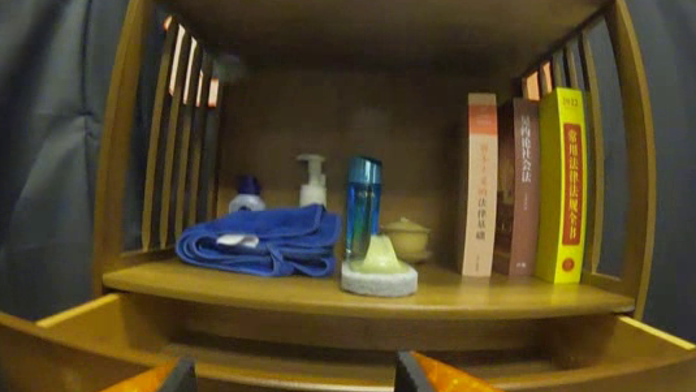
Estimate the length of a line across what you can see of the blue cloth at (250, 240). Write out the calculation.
True size ≈ 19.6 cm
Edge pixels: (178, 240), (337, 240)
Apparent size = 337 - 178 = 159 px
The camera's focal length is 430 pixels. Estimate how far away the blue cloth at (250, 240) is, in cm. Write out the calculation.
Depth = focal length · true size / apparent size = 430 · 19.6 / 159 = 53.0 cm
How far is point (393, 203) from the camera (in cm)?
73.4
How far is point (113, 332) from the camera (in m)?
0.38
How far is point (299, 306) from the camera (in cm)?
37.2
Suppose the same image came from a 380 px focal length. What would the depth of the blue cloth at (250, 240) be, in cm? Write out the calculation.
Depth = focal length · true size / apparent size = 380 · 19.6 / 159 = 46.8 cm
